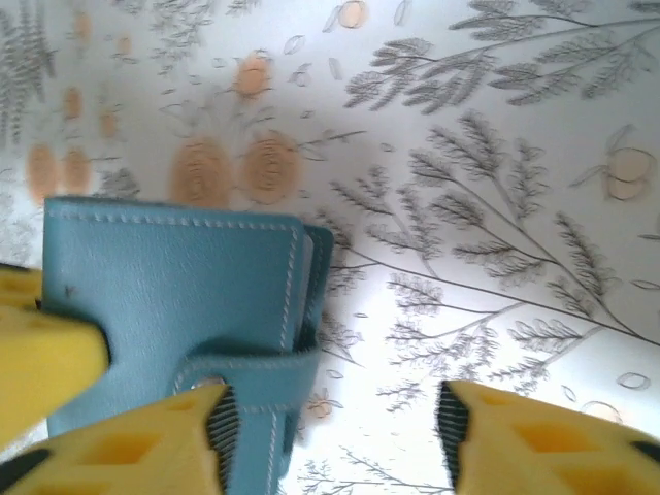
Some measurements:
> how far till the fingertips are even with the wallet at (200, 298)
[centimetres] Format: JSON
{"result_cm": 2.7}
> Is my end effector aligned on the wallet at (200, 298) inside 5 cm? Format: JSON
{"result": true}
